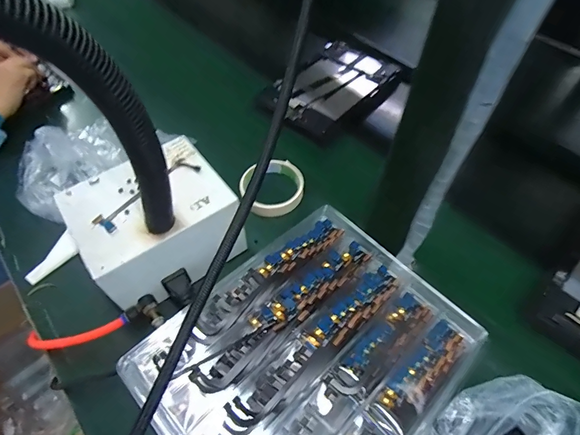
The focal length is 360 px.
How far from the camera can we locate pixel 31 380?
690 millimetres

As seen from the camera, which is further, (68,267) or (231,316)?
(68,267)

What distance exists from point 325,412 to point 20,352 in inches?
26.63

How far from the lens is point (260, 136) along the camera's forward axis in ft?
2.360

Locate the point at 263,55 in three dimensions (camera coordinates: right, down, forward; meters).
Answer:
(-0.099, -0.598, 1.344)

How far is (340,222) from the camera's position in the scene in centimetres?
42.7

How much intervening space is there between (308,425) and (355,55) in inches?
24.80

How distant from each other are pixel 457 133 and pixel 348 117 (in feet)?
1.155

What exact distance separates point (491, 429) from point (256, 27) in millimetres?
1321

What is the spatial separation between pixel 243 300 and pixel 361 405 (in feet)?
0.469

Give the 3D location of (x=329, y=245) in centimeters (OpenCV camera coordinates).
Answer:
(4.4, 3.1, 40.8)

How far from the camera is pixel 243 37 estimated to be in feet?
4.203

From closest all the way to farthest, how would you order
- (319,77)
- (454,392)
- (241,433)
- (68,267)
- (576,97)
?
(241,433)
(454,392)
(68,267)
(319,77)
(576,97)

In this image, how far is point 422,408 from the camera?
320 mm

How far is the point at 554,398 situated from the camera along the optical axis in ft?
1.061

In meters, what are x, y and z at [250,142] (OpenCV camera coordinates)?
(-0.080, -0.150, 0.730)

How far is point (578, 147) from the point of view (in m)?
0.883

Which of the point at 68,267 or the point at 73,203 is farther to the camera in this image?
the point at 68,267

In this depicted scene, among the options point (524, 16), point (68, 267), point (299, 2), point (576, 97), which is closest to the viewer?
point (524, 16)

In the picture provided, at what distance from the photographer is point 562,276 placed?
423mm

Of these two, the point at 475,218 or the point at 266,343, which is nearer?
the point at 266,343

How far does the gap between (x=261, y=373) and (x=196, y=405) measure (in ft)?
0.194

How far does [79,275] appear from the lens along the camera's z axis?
1.517ft
